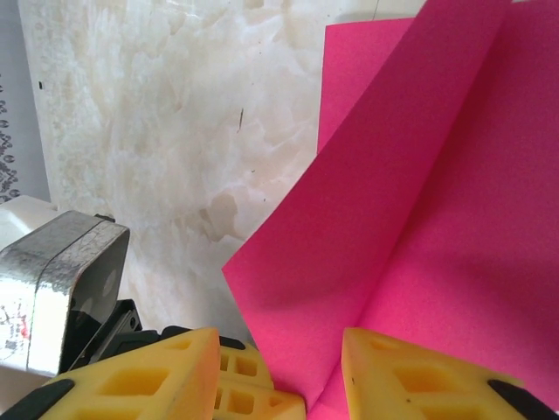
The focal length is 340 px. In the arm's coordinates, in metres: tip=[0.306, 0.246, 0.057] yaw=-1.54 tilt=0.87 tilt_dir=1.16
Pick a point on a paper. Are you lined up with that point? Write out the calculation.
Paper: pixel (466, 288)
Where the gripper would land, going straight down: (372, 301)
Error right in the image ≈ 0.031 m
Error up in the image ≈ 0.012 m
Image right, in the arm's axes = (cos(yaw), sin(yaw)) = (cos(-1.54), sin(-1.54)) = (0.031, -1.000)
Image up, in the arm's axes = (-sin(yaw), cos(yaw)) = (1.000, 0.031)
Move = error right × image right + error up × image up = 0.031 × (0.031, -1.000) + 0.012 × (1.000, 0.031) = (0.013, -0.031) m
Goal = tip + move = (0.306, 0.246) + (0.013, -0.031) = (0.319, 0.215) m
Distance to move = √(0.013² + (-0.031)²) = 0.034 m
Lined up (within 0.02 m)? 0.034 ≥ 0.02, so no
